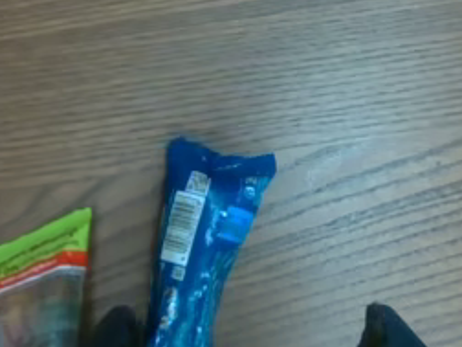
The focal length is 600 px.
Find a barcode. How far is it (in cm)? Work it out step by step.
Position in the image: (187, 202)
Edges: (171, 260), (190, 195)
Size in pixels = √((190 − 171)² + (260 − 195)²) = 68 px
Physical size ≈ 3.4 cm
Depth = focal length × physical size / size in pixels = 600 × 3.4 / 68 = 30.0 cm
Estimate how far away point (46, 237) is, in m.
0.322
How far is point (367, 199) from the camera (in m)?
0.341
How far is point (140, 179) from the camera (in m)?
0.345
